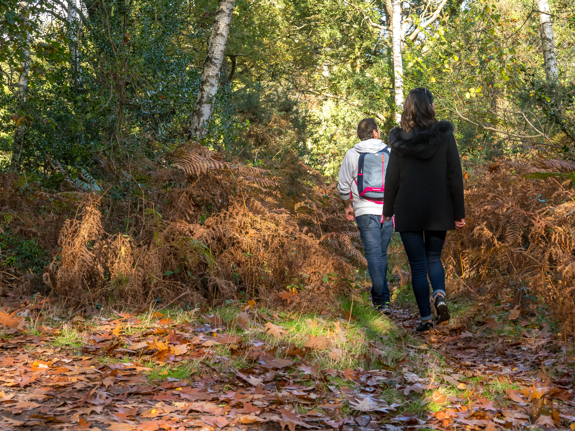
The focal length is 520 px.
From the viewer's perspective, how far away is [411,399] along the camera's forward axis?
327cm

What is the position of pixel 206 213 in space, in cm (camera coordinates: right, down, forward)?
(-97, -2, 623)

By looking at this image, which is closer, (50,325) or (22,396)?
(22,396)

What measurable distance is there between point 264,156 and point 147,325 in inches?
412

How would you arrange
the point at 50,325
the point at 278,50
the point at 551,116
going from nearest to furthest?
1. the point at 50,325
2. the point at 551,116
3. the point at 278,50

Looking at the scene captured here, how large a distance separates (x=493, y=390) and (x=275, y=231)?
3149 mm

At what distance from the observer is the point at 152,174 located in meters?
6.33

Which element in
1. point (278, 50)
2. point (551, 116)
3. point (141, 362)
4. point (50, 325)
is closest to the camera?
point (141, 362)

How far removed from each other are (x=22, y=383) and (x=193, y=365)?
107 cm

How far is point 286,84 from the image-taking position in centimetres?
2841

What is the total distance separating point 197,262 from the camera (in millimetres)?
5764

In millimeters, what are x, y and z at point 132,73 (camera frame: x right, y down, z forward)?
(-2109, -1934, 7057)

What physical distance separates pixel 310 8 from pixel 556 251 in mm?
26017

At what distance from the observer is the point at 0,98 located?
45.7 ft

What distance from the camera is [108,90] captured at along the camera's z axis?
25.3ft

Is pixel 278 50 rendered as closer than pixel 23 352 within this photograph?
No

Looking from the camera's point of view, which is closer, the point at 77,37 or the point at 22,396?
the point at 22,396

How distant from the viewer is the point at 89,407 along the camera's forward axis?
290 cm

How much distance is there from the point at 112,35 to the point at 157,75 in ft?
9.83

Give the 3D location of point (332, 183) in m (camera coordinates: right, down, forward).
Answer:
(0.73, -0.52, 8.34)

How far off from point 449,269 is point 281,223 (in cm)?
249

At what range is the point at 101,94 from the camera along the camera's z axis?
773cm

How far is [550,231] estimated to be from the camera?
17.5 feet
